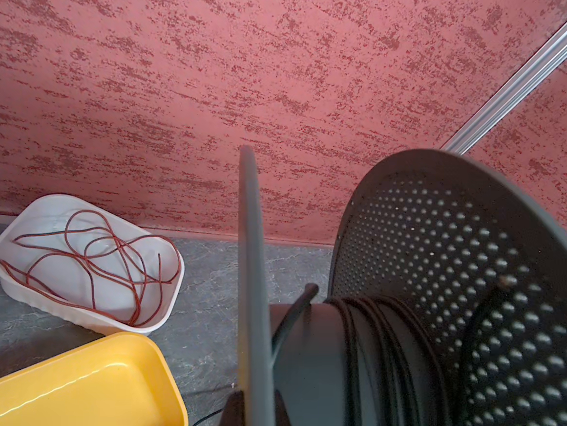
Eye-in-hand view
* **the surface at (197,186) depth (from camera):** 607 mm
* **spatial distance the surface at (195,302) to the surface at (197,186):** 201 mm
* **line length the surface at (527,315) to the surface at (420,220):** 48 mm
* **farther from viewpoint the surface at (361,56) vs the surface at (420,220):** The surface at (361,56)
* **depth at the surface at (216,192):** 639 mm
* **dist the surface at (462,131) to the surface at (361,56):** 387 mm
